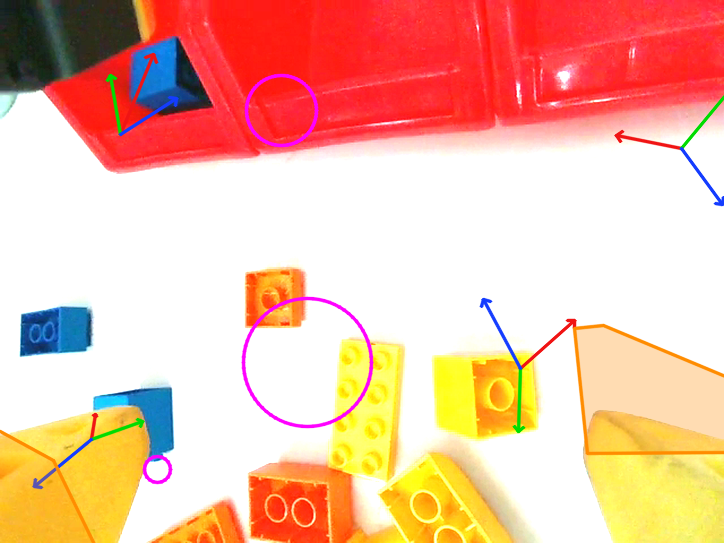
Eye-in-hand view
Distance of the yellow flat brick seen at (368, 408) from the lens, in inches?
It's 8.3 inches away.
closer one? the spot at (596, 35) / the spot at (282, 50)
The spot at (596, 35), I think.
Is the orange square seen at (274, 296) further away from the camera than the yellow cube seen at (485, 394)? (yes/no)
yes
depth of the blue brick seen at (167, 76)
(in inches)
Estimated at 10.2 inches.
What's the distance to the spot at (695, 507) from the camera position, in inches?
About 2.6 inches.
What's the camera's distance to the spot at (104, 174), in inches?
13.0 inches from the camera.
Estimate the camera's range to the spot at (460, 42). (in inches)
I'd estimate 6.3 inches.
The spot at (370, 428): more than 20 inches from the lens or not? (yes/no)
no
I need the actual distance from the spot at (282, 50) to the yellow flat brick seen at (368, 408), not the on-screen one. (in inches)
Roughly 7.3 inches.
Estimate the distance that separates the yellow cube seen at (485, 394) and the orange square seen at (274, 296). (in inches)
Roughly 4.9 inches in a straight line.
